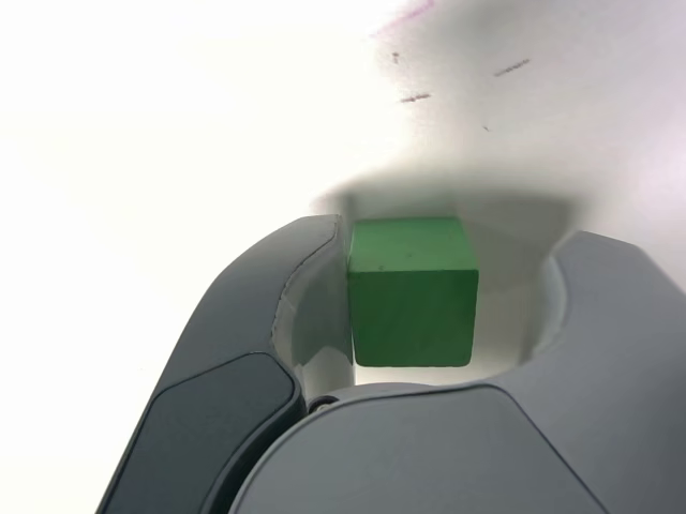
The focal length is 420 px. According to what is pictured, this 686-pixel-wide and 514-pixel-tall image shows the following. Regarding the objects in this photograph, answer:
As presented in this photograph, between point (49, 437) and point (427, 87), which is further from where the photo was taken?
point (49, 437)

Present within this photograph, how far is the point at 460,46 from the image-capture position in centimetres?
13.1

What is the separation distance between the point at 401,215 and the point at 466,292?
48 mm

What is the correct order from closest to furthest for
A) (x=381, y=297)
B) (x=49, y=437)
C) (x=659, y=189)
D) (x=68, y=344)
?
(x=381, y=297)
(x=659, y=189)
(x=68, y=344)
(x=49, y=437)

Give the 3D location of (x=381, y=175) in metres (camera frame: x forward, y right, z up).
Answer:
(0.154, 0.015, 0.030)

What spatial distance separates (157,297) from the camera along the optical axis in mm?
192

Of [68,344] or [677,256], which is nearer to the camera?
[677,256]

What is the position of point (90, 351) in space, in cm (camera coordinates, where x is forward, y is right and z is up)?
(21.4, -12.9, -4.9)

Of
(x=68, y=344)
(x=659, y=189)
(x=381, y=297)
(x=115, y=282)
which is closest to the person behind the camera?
(x=381, y=297)

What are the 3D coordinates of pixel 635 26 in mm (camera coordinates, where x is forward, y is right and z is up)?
(124, 88, 69)

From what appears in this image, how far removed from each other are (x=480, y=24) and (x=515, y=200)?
61mm

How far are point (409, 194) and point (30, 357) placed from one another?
0.215 metres

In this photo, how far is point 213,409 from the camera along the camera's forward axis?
66mm

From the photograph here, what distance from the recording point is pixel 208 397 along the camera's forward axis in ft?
0.223

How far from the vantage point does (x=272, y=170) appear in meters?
0.157

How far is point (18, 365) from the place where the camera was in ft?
0.736

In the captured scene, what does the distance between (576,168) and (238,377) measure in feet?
0.445

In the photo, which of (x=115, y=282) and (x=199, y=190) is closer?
(x=199, y=190)

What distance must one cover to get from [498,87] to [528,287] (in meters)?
0.081

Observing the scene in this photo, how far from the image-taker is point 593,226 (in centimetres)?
15.5

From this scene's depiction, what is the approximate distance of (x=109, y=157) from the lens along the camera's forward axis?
6.30 inches

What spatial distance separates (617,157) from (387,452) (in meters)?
0.140

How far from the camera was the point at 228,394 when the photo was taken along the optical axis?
2.68 inches
